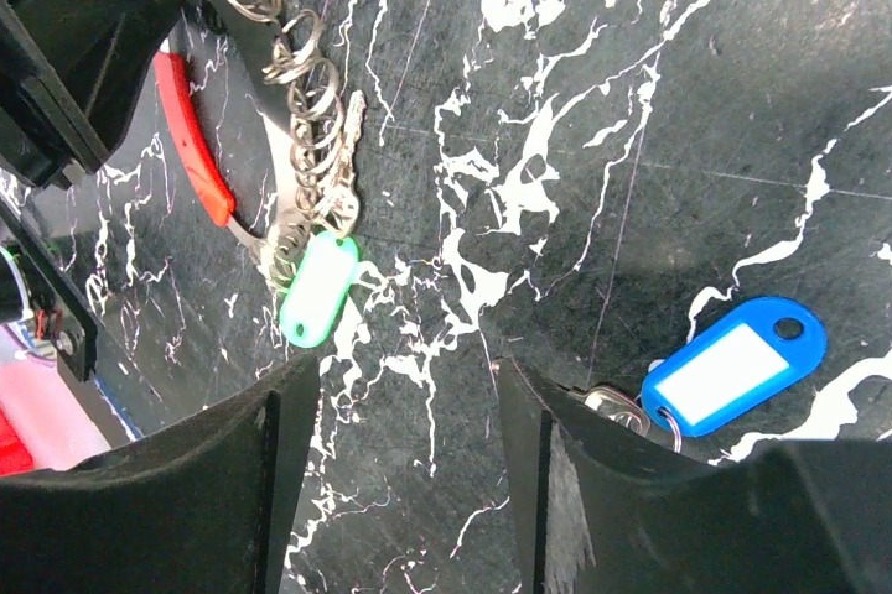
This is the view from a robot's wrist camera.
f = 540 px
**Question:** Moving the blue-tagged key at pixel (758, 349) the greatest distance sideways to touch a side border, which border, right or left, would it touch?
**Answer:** left

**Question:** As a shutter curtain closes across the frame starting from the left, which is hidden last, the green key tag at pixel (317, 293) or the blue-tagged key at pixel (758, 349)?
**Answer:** the blue-tagged key

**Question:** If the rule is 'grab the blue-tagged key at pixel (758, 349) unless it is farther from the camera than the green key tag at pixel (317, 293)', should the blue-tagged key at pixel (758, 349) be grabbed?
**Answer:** yes

